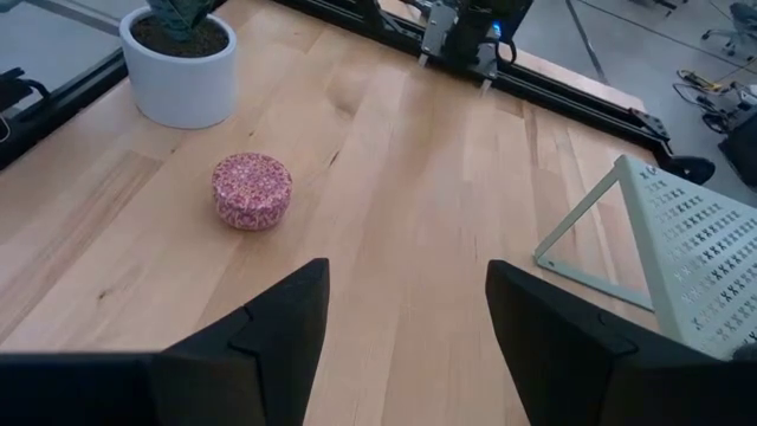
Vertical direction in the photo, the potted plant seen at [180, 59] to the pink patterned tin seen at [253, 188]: down.
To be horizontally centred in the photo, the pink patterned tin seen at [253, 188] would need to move right.
